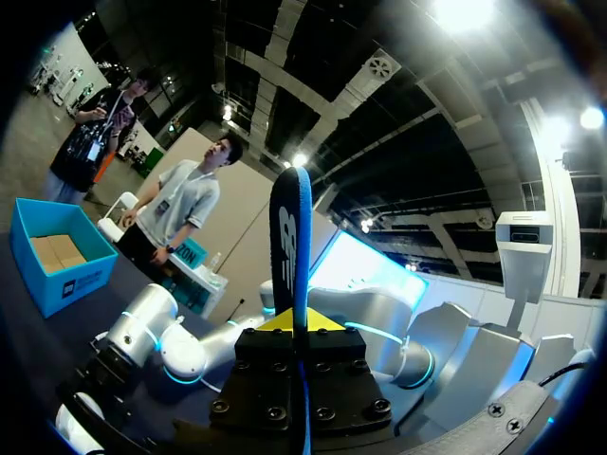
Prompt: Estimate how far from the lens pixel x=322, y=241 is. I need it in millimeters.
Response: Around 2191 millimeters.

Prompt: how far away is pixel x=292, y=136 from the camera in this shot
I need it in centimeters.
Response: Around 762.3 centimeters.

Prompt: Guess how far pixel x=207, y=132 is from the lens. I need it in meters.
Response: Around 8.085 meters.

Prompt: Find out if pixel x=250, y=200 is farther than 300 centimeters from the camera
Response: No.

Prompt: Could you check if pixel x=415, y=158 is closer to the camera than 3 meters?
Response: No.

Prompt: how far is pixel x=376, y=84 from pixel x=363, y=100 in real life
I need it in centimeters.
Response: Around 70.8 centimeters.

